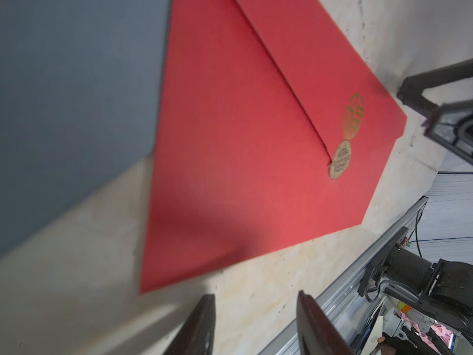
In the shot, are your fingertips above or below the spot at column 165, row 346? above
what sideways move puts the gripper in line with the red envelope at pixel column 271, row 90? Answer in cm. right by 0.8
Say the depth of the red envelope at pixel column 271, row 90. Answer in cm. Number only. 7.6
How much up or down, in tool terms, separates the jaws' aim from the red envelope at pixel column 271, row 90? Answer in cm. up by 8.5
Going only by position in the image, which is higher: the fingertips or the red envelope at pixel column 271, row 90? the red envelope at pixel column 271, row 90
